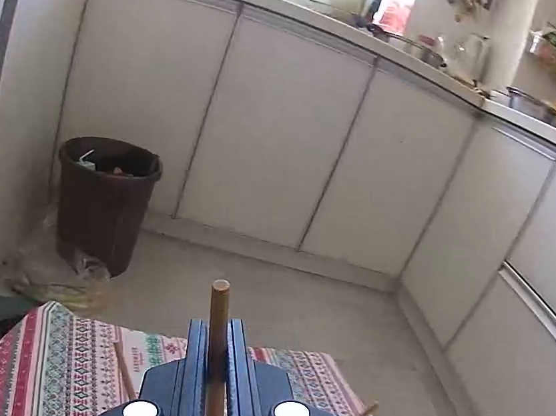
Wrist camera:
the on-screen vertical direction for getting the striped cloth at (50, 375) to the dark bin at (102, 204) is up
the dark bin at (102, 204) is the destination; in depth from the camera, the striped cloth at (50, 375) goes farther
